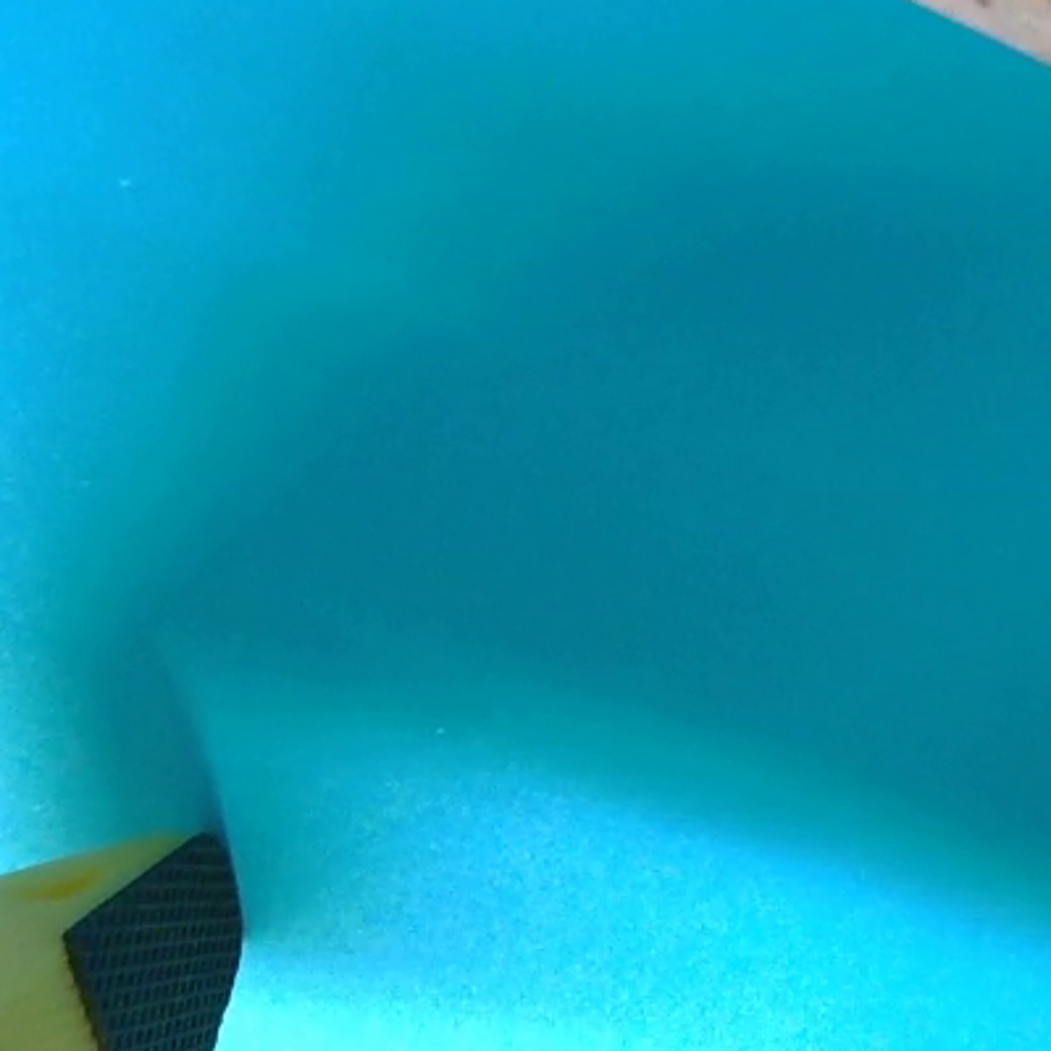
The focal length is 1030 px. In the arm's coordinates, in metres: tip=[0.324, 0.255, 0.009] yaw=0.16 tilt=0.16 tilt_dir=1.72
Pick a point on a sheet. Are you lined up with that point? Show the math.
Sheet: at (608, 384)
Going straight down, the gripper lands at: (678, 881)
Gap right in the picture ≈ -0.005 m
Gap up in the picture ≈ 0.046 m
Picture right, in the arm's axes = (cos(yaw), sin(yaw)) = (cos(0.16), sin(0.16)) = (0.987, 0.159)
Picture up, in the arm's axes = (-sin(yaw), cos(yaw)) = (-0.159, 0.987)
Move = gap right · picture right + gap up · picture up = -0.005 · (0.987, 0.159) + 0.046 · (-0.159, 0.987) = (-0.012, 0.045) m
Target = tip + move = (0.324, 0.255) + (-0.012, 0.045) = (0.312, 0.300) m
Distance to move = √((-0.012)² + 0.045²) = 0.047 m
Lined up (within 0.02 m)? 0.047 ≥ 0.02, so no
